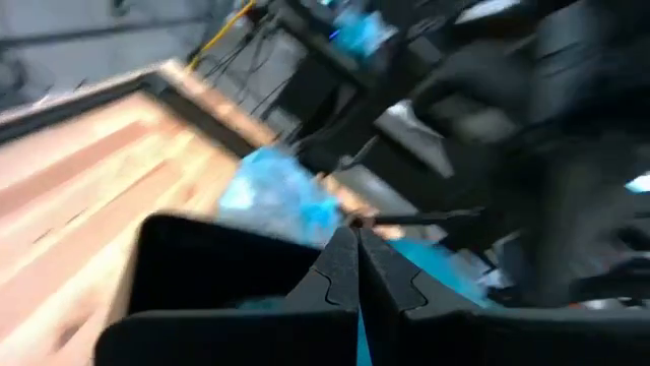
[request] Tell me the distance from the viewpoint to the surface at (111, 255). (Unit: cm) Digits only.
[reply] 40.7
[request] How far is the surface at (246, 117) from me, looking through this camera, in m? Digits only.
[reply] 0.806
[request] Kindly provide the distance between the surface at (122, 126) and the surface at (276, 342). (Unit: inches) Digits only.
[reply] 24.7
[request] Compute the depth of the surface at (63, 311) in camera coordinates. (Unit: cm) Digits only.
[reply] 34.2
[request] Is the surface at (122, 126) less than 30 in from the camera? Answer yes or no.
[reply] Yes.
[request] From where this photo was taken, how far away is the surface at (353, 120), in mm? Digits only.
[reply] 589
